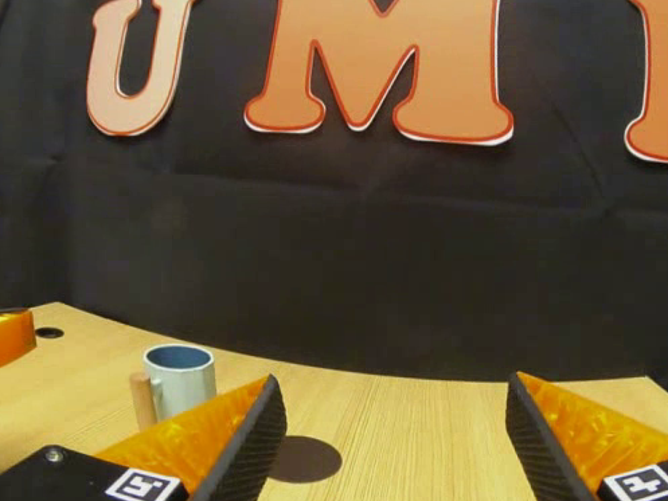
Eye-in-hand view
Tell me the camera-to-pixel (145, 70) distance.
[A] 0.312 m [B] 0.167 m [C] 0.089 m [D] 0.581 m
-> D
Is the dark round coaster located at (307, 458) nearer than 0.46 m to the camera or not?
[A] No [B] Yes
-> B
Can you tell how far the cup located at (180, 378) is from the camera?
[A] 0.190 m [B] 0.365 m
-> B
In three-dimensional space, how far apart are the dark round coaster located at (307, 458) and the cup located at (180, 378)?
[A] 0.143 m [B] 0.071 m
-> A
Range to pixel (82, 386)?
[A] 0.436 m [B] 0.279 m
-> A
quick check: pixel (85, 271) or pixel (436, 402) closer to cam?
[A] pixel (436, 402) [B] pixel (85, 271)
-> A
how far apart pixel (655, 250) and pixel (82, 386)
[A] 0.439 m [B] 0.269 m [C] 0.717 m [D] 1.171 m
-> C
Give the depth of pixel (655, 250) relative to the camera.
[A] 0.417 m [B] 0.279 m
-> A
